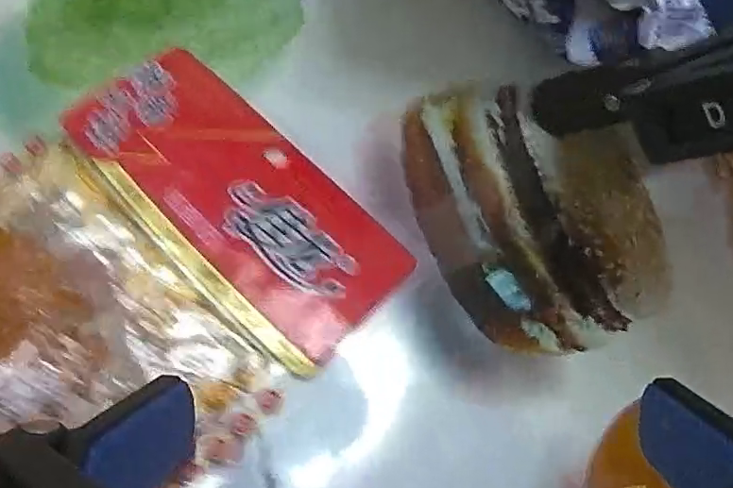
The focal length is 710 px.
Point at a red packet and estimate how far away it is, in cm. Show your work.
Position in the image: (256, 227)
Opposite edges: (175, 261), (286, 139)
Apparent span = √((286 − 175)² + (261 − 139)²) = 165 px
Actual span ≈ 4.6 cm
Depth = focal length × actual span / apparent span = 710 × 4.6 / 165 = 19.8 cm
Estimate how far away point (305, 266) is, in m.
0.183
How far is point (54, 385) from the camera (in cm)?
15.3
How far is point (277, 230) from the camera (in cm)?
18.4
